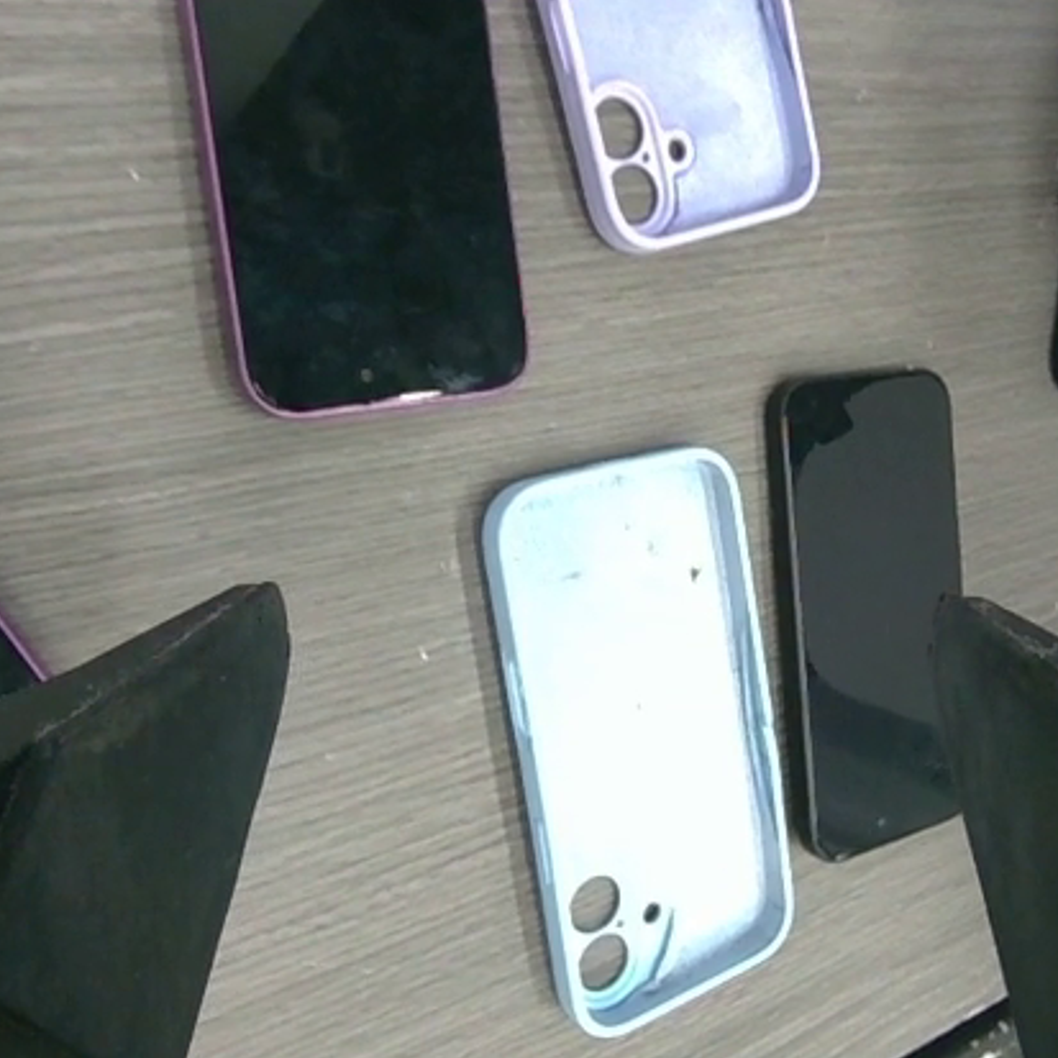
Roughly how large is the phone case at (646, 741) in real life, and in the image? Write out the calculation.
True size ≈ 15.2 cm
Endpoints: (601, 464), (688, 1000)
Apparent size = sqrt((688 - 601)^2 + (1000 - 464)^2) = 543 px
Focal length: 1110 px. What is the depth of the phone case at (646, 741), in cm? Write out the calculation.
Depth = focal length * true size / apparent size = 1110 * 15.2 / 543 = 31.1 cm
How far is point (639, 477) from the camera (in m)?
0.30
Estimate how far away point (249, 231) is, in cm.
24.3
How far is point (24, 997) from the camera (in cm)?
8.4
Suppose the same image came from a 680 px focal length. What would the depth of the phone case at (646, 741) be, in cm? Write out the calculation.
Depth = focal length * true size / apparent size = 680 * 15.2 / 543 = 19.0 cm
